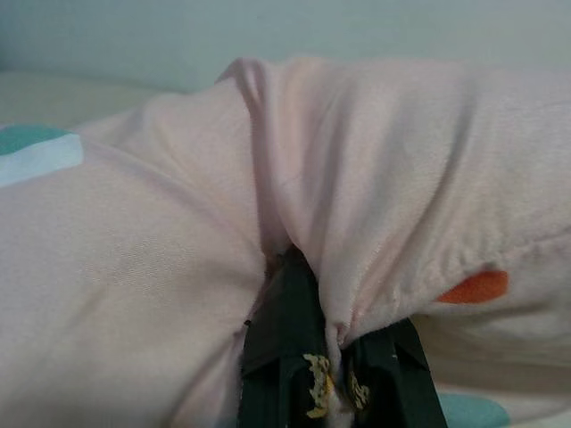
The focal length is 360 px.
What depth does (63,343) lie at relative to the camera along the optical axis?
7.0 centimetres

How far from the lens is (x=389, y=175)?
7.6cm

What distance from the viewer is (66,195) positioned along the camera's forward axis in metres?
0.081

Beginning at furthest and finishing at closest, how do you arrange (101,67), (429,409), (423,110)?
(101,67), (423,110), (429,409)

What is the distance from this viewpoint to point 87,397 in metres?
0.070

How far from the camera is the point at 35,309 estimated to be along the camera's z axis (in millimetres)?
69

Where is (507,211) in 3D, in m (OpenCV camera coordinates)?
(0.041, 0.000, 0.068)

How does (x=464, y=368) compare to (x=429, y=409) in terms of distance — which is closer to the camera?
(x=429, y=409)

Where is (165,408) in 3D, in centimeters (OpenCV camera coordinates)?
(-2.5, 4.1, 7.4)

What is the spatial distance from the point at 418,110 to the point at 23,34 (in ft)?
3.182

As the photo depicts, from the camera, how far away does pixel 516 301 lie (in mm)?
69

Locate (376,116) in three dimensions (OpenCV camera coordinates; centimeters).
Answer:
(2.2, -2.3, 9.0)

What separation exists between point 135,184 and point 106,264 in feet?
0.075

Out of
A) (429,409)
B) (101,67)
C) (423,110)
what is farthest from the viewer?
(101,67)

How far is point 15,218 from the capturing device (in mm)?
75

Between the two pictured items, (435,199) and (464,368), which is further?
(464,368)

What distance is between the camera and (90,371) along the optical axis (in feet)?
0.232

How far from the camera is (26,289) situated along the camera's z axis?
7.0 cm

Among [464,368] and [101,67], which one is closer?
[464,368]

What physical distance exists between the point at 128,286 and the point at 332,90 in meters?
0.077

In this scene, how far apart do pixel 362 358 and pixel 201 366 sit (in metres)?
0.035
